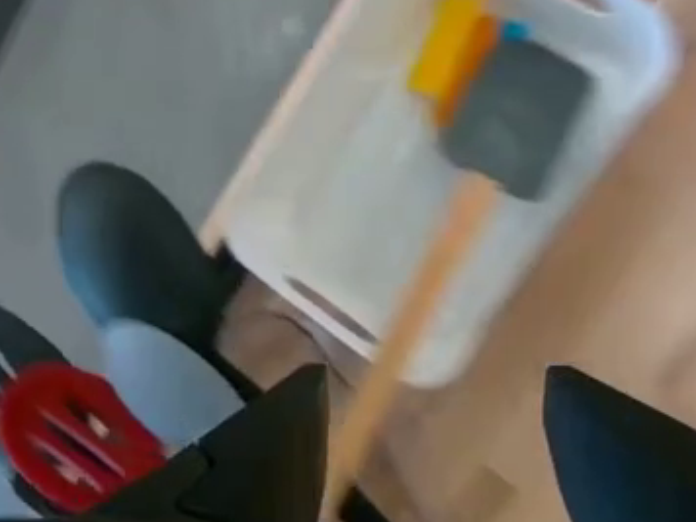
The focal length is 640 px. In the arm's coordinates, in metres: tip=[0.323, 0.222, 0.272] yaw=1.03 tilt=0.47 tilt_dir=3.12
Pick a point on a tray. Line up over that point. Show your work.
Tray: pixel (335, 178)
Going straight down, the gripper lands at: (512, 337)
Error right in the picture ≈ -0.101 m
Error up in the picture ≈ 0.094 m
Picture right, in the arm's axes = (cos(yaw), sin(yaw)) = (cos(1.03), sin(1.03)) = (0.515, 0.857)
Picture up, in the arm's axes = (-sin(yaw), cos(yaw)) = (-0.857, 0.515)
Move = error right * picture right + error up * picture up = -0.101 * (0.515, 0.857) + 0.094 * (-0.857, 0.515) = (-0.133, -0.038) m
Target = tip + move = (0.323, 0.222) + (-0.133, -0.038) = (0.190, 0.184) m
Distance to move = sqrt((-0.133)^2 + (-0.038)^2) = 0.138 m
Lined up before the move (within 0.02 m)? 0.138 >= 0.02, so no
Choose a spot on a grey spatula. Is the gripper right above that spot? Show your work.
Grey spatula: pixel (503, 130)
Going straight down, the gripper lands at: (512, 337)
Error right in the picture ≈ -0.001 m
Error up in the picture ≈ 0.110 m
Picture right, in the arm's axes = (cos(yaw), sin(yaw)) = (cos(1.03), sin(1.03)) = (0.515, 0.857)
Picture up, in the arm's axes = (-sin(yaw), cos(yaw)) = (-0.857, 0.515)
Move = error right * picture right + error up * picture up = -0.001 * (0.515, 0.857) + 0.110 * (-0.857, 0.515) = (-0.095, 0.056) m
Target = tip + move = (0.323, 0.222) + (-0.095, 0.056) = (0.228, 0.278) m
Distance to move = sqrt((-0.095)^2 + 0.056^2) = 0.110 m
Lined up (within 0.02 m)? 0.110 >= 0.02, so no
